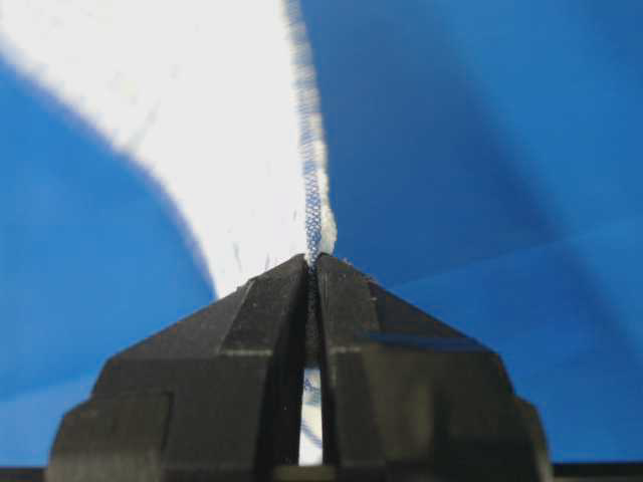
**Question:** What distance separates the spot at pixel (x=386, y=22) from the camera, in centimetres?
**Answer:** It's 38.2 centimetres away.

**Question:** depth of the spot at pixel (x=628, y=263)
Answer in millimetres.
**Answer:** Maybe 294 millimetres.

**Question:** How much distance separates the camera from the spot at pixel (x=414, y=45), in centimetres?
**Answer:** Roughly 37.1 centimetres.

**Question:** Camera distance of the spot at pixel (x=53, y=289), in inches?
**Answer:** 13.0 inches from the camera.

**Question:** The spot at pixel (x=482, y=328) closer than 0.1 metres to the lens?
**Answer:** No.

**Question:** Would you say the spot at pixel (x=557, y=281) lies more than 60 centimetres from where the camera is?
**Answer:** No.

